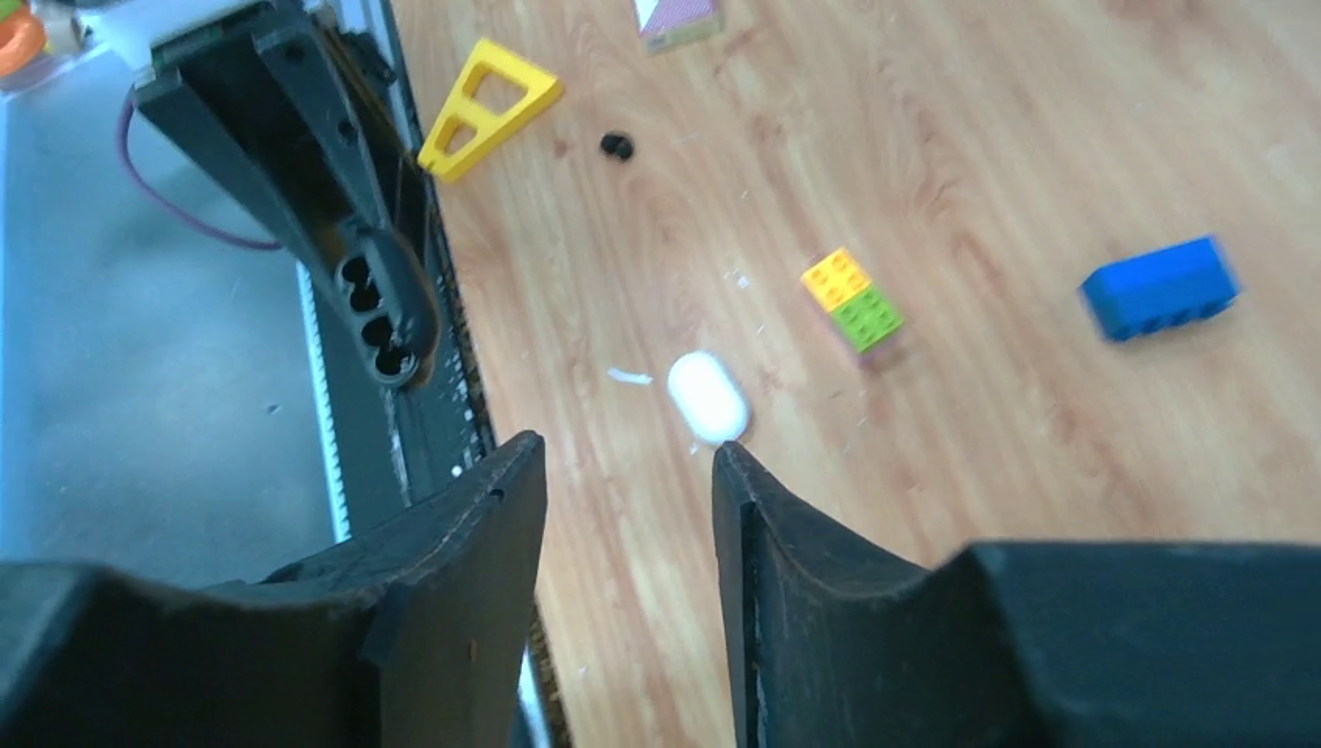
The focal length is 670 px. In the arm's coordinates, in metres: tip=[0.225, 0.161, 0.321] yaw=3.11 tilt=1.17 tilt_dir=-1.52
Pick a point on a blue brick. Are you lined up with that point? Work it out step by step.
Blue brick: pixel (1162, 289)
Spot straight below the gripper: (741, 525)
Offset right in the image ≈ 0.255 m
Offset up in the image ≈ 0.127 m
Image right, in the arm's axes = (cos(yaw), sin(yaw)) = (cos(3.11), sin(3.11)) = (-1.000, 0.032)
Image up, in the arm's axes = (-sin(yaw), cos(yaw)) = (-0.032, -1.000)
Move = offset right × image right + offset up × image up = 0.255 × (-1.000, 0.032) + 0.127 × (-0.032, -1.000) = (-0.259, -0.119) m
New position = tip + move = (0.225, 0.161) + (-0.259, -0.119) = (-0.034, 0.042) m
Length of the move = √((-0.259)² + (-0.119)²) = 0.285 m
Lined up (within 0.02 m)? 0.285 ≥ 0.02, so no
